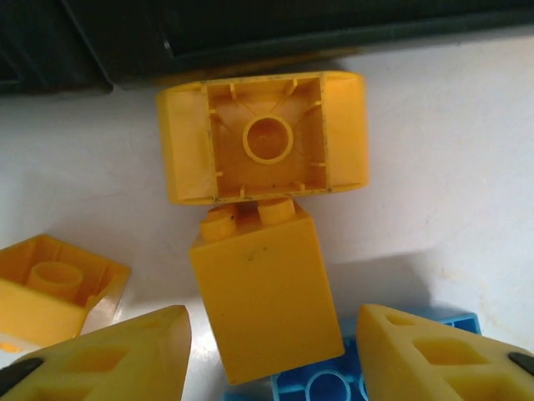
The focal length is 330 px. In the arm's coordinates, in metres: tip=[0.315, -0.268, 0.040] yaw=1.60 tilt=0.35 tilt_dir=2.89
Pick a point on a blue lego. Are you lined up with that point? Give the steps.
Blue lego: pixel (325, 386)
Spot straight below the gripper: (272, 322)
Error right in the image ≈ 0.017 m
Error up in the image ≈ -0.026 m
Image right, in the arm's axes = (cos(yaw), sin(yaw)) = (cos(1.60), sin(1.60)) = (-0.029, 1.000)
Image up, in the arm's axes = (-sin(yaw), cos(yaw)) = (-1.000, -0.029)
Move = error right × image right + error up × image up = 0.017 × (-0.029, 1.000) + (-0.026) × (-1.000, -0.029) = (0.026, 0.018) m
Goal = tip + move = (0.315, -0.268) + (0.026, 0.018) = (0.341, -0.250) m
Length of the move = √(0.026² + 0.018²) = 0.032 m
Lined up (within 0.02 m)? 0.032 ≥ 0.02, so no
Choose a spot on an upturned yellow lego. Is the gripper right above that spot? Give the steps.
Upturned yellow lego: pixel (264, 138)
Spot straight below the gripper: (272, 322)
Error right in the image ≈ 0.000 m
Error up in the image ≈ 0.052 m
Image right, in the arm's axes = (cos(yaw), sin(yaw)) = (cos(1.60), sin(1.60)) = (-0.029, 1.000)
Image up, in the arm's axes = (-sin(yaw), cos(yaw)) = (-1.000, -0.029)
Move = error right × image right + error up × image up = 0.000 × (-0.029, 1.000) + 0.052 × (-1.000, -0.029) = (-0.052, -0.002) m
Goal = tip + move = (0.315, -0.268) + (-0.052, -0.002) = (0.263, -0.270) m
Length of the move = √((-0.052)² + (-0.002)²) = 0.052 m
Lined up (within 0.02 m)? 0.052 ≥ 0.02, so no
